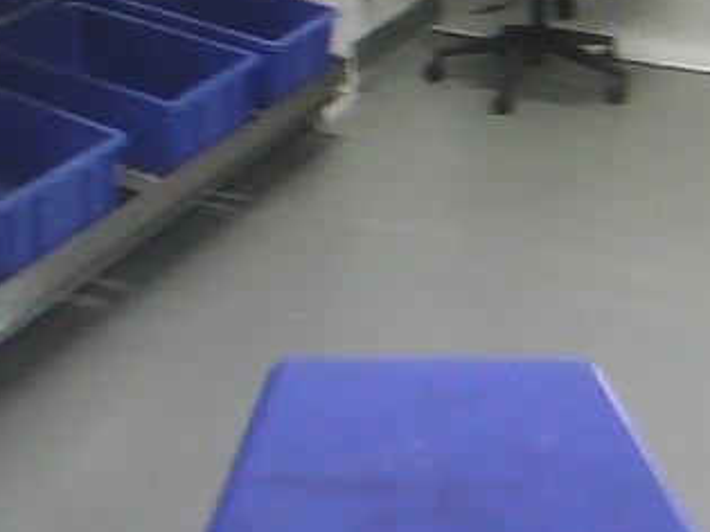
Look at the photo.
Hey, which is nearer the camera, the surface at 19,397 or the surface at 474,235? -> The surface at 19,397
depth of the surface at 609,246
Measure in m. Round it. -> 2.4 m
Hey, which is nearer the camera, the surface at 551,312 or the surface at 499,181? -> The surface at 551,312
